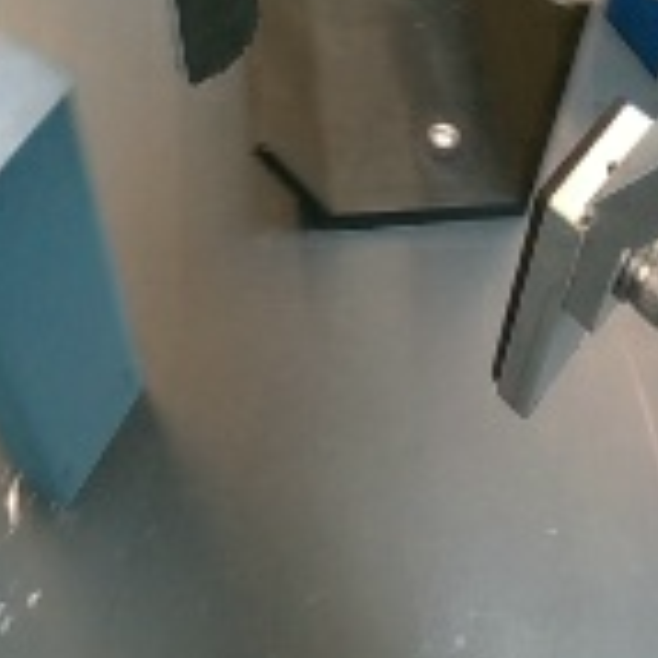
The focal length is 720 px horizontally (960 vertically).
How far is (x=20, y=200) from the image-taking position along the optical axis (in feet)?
0.51

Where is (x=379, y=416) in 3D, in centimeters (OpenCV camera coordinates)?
(1.7, 2.2, 24.1)

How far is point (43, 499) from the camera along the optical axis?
0.22m

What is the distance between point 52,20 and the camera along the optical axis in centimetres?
31.3

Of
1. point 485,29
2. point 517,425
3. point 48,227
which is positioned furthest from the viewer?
point 485,29

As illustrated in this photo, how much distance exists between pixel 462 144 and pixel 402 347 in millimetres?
73

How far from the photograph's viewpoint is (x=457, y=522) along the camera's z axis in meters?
0.23

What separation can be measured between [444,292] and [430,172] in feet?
0.12

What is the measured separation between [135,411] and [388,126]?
0.13m

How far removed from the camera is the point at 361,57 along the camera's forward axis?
0.993ft

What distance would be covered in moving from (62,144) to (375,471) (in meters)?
0.12

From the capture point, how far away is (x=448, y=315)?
25.9cm

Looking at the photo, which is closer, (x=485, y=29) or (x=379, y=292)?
(x=379, y=292)

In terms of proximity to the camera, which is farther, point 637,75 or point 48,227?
point 637,75

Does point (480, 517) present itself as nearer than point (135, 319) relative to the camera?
Yes

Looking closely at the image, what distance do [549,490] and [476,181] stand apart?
3.70 inches

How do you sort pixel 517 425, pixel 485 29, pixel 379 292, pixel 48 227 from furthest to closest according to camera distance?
pixel 485 29, pixel 379 292, pixel 517 425, pixel 48 227

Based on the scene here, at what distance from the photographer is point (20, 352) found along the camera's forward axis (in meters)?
0.17

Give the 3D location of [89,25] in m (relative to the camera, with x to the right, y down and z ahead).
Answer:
(-0.105, -0.100, 0.313)

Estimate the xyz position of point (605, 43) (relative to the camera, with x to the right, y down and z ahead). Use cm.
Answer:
(12.5, -9.7, 32.4)

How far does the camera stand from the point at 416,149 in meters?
0.28

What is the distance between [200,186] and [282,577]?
121 millimetres

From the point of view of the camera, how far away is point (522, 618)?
0.21m
